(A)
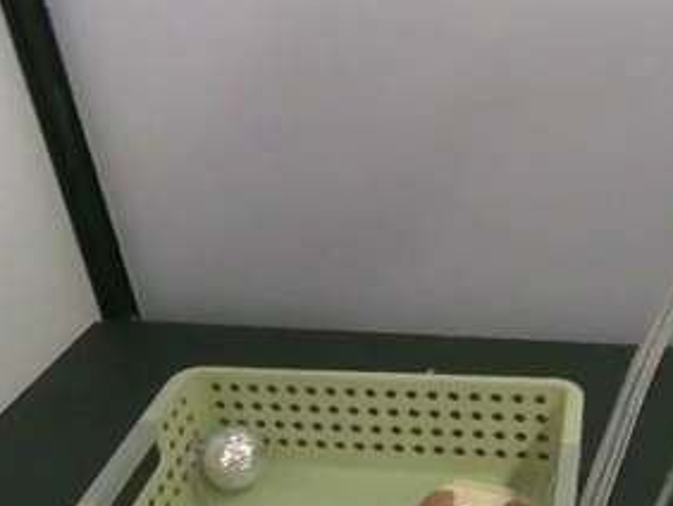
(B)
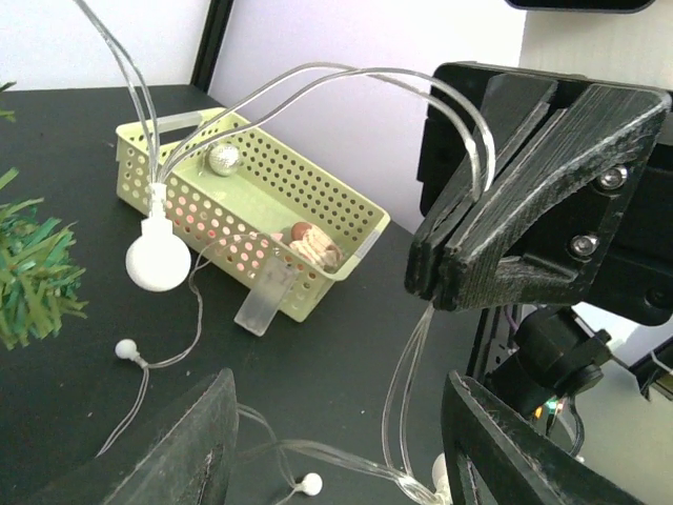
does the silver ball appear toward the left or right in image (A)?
Left
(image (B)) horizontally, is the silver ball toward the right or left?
Left
